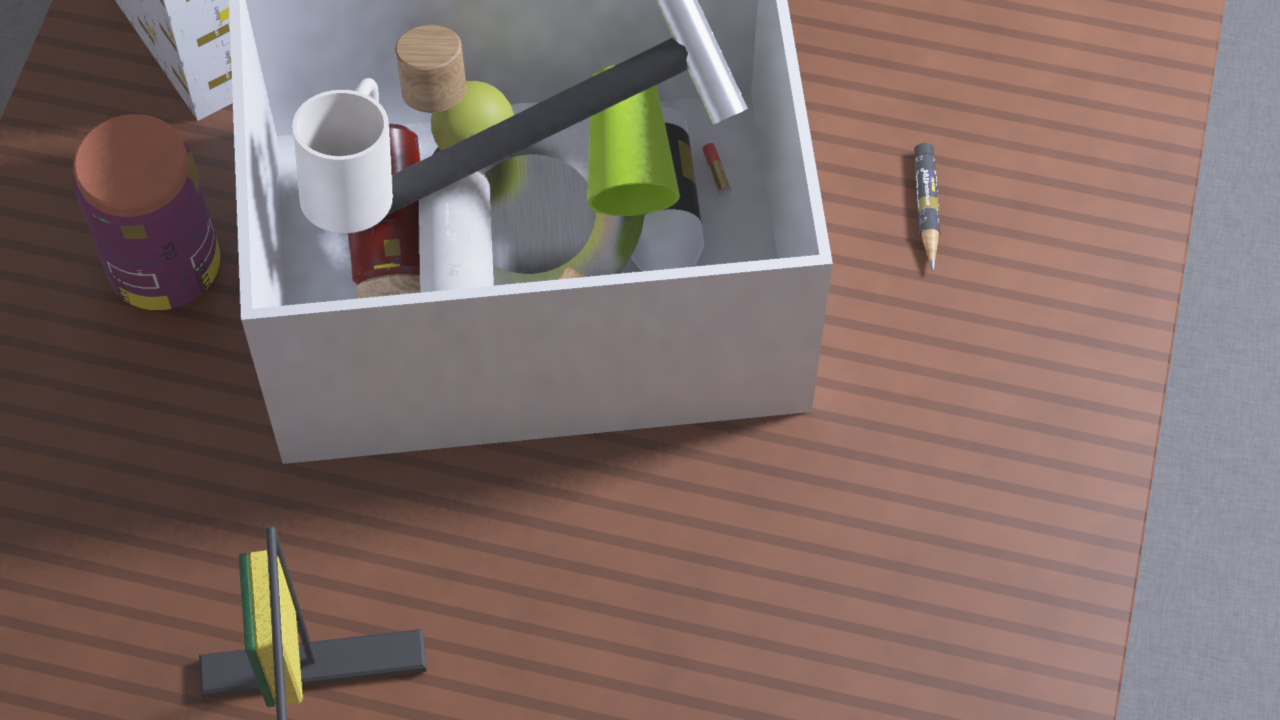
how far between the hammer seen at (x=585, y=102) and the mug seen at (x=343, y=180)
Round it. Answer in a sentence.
I'd say 0.2 meters.
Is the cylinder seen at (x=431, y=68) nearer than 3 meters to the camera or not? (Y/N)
Y.
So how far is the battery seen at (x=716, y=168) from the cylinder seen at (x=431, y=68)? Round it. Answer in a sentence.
It comes to 0.3 meters.
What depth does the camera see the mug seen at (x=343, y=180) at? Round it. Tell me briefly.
1.7 meters or so.
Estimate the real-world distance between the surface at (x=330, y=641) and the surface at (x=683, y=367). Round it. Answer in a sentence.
They're about 0.3 meters apart.
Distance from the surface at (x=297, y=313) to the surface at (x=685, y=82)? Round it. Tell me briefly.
About 0.5 meters apart.
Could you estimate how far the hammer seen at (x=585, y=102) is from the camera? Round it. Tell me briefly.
1.7 meters from the camera.
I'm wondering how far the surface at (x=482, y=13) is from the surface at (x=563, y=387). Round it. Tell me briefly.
About 0.3 meters, straight-line.
